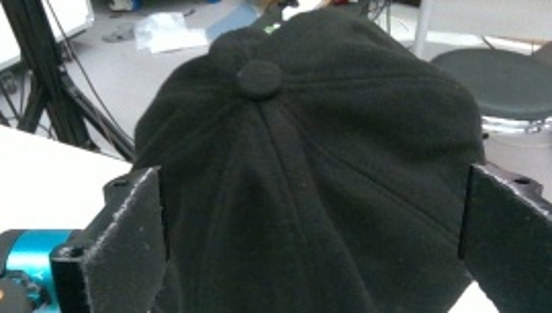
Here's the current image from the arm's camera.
the spot at <27, 52> camera range ... 52.0 inches
distance camera to the crown at <309, 181> ... 7.3 inches
closest to lens, the spot at <138, 101> or the spot at <236, 3> ... The spot at <138, 101>
lens-to-spot at <176, 115> distance ... 8.2 inches
the spot at <352, 301> distance to camera ... 7.5 inches
camera depth of the spot at <356, 309> ... 7.5 inches
